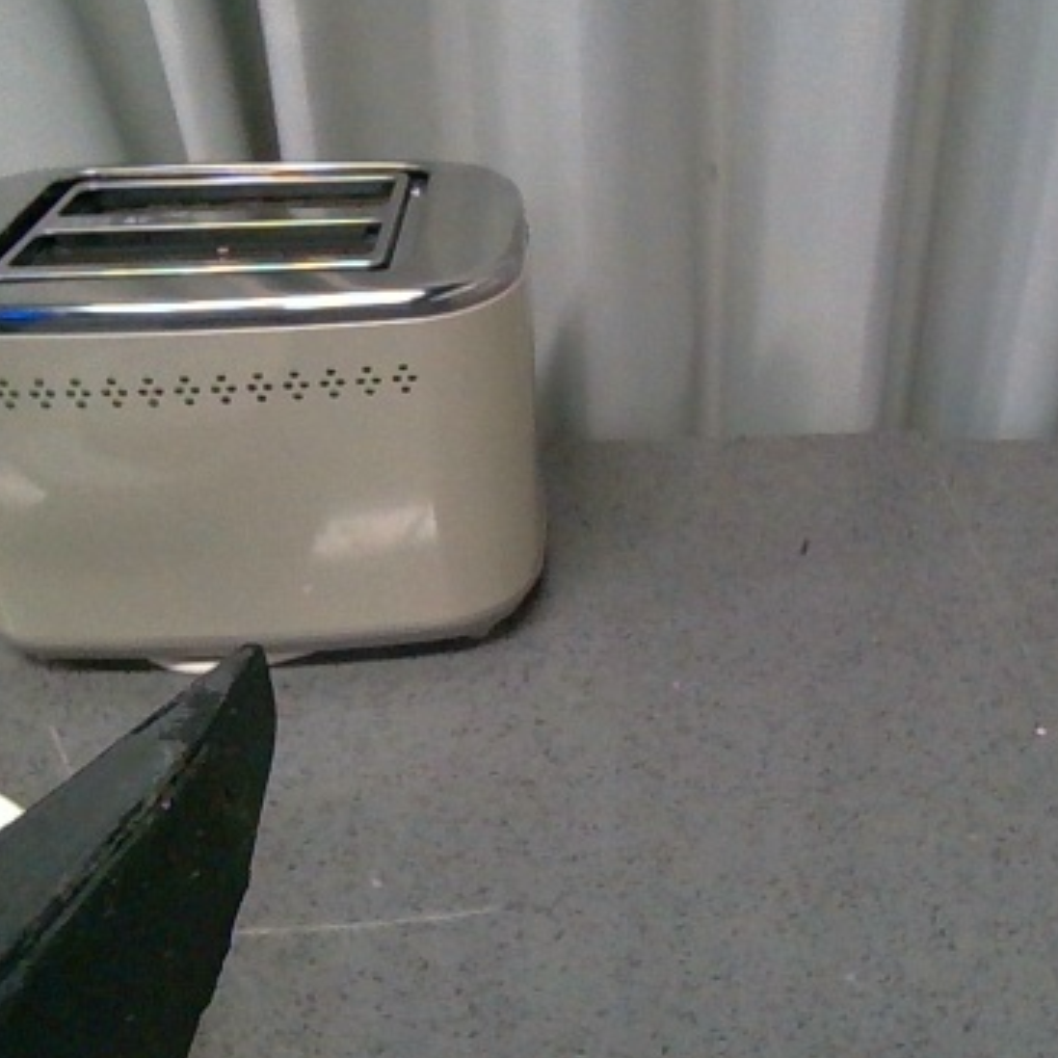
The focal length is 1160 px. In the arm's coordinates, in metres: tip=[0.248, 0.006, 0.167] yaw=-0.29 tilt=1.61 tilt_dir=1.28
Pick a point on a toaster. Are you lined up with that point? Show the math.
Toaster: at (218, 397)
Spot straight below the gripper: below the image
Offset right in the image ≈ -0.166 m
Offset up in the image ≈ 0.307 m
Image right, in the arm's axes = (cos(yaw), sin(yaw)) = (cos(-0.29), sin(-0.29)) = (0.958, -0.286)
Image up, in the arm's axes = (-sin(yaw), cos(yaw)) = (0.286, 0.958)
Move = offset right × image right + offset up × image up = -0.166 × (0.958, -0.286) + 0.307 × (0.286, 0.958) = (-0.071, 0.342) m
Goal = tip + move = (0.248, 0.006) + (-0.071, 0.342) = (0.177, 0.348) m
Length of the move = √((-0.071)² + 0.342²) = 0.349 m
Lined up (within 0.02 m)? 0.349 ≥ 0.02, so no
